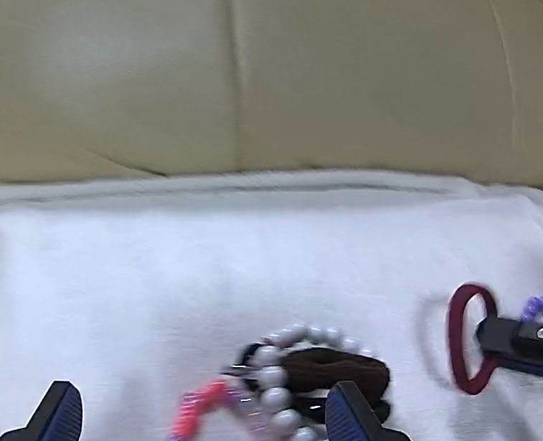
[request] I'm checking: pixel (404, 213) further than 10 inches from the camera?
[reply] Yep.
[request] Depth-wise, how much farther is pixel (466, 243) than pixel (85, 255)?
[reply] 2.7 inches.
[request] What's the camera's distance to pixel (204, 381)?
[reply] 6.9 inches.
